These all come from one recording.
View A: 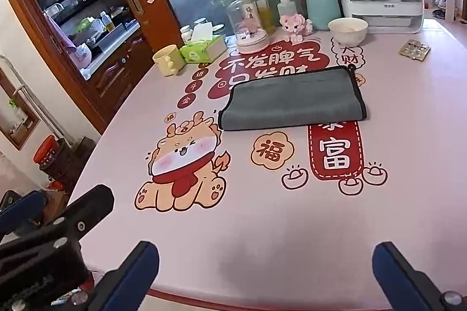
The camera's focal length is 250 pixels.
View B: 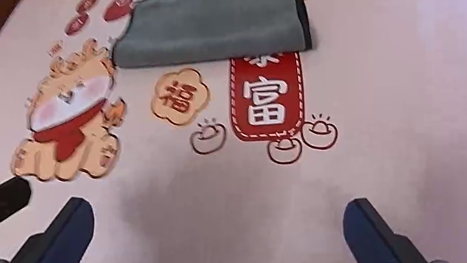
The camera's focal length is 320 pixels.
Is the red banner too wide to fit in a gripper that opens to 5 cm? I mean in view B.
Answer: yes
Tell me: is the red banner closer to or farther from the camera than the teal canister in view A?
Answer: closer
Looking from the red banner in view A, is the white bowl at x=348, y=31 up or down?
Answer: up
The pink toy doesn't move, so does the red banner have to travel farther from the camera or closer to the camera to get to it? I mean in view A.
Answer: farther
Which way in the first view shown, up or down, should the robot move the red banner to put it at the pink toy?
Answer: up
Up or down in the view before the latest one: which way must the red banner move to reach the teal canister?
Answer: up
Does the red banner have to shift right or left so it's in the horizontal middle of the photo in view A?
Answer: left
